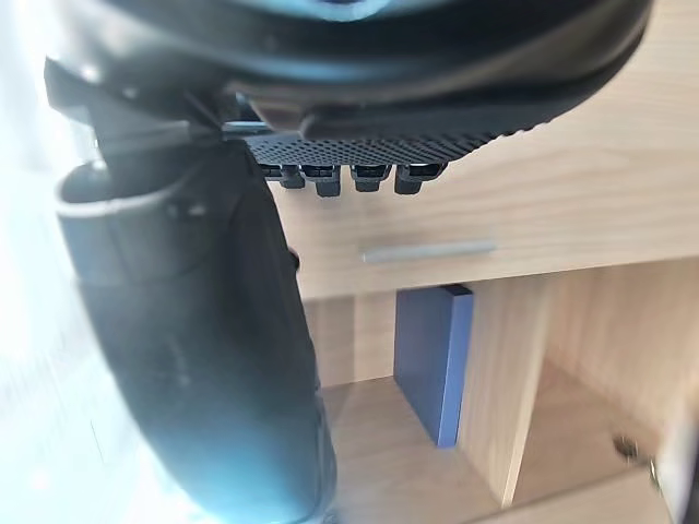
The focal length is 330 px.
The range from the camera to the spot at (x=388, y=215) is 11.5 in.
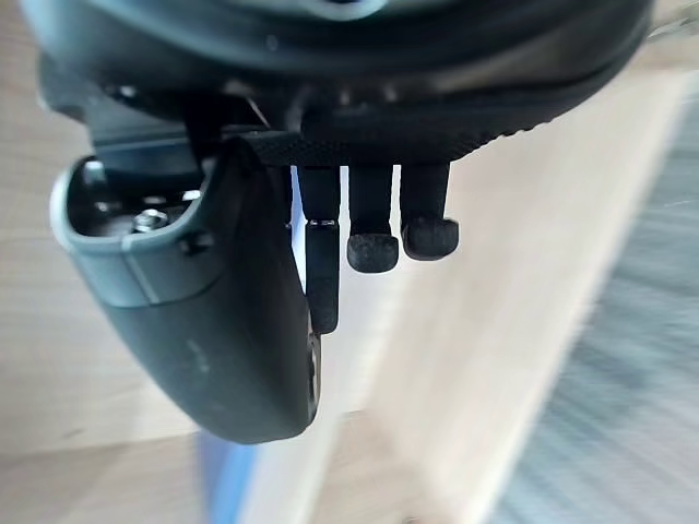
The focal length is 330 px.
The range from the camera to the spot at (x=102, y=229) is 1.8 in.
